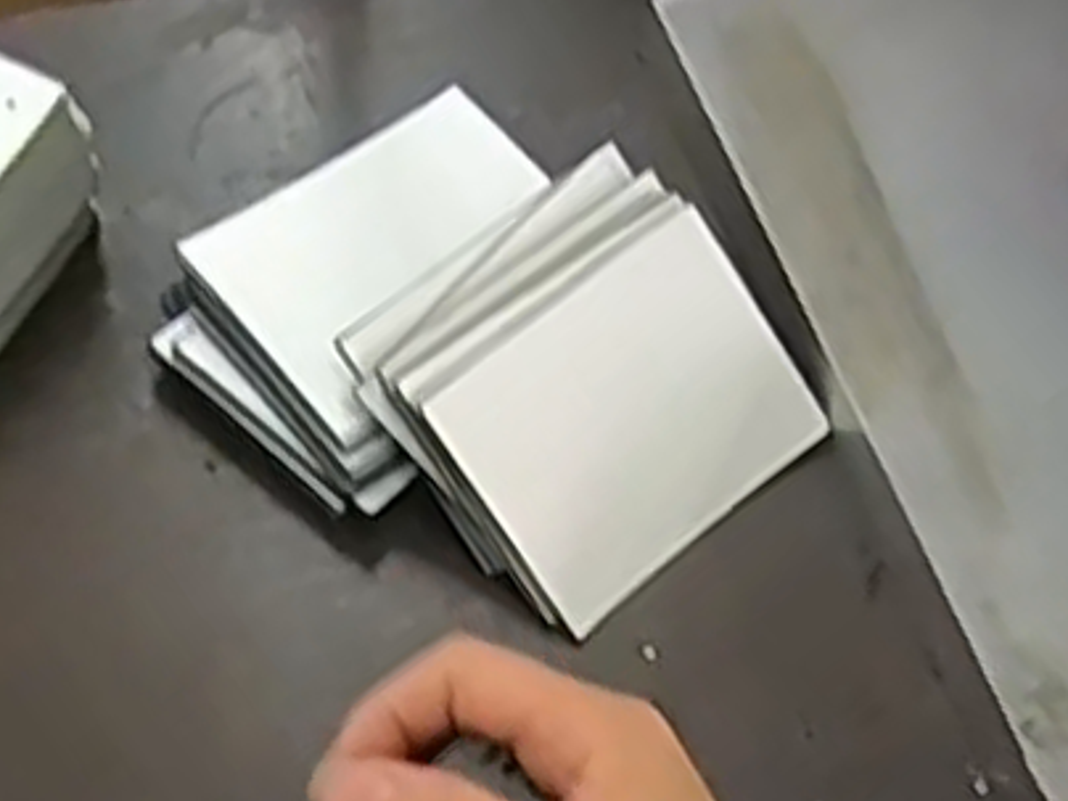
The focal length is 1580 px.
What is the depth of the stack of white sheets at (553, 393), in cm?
47.8
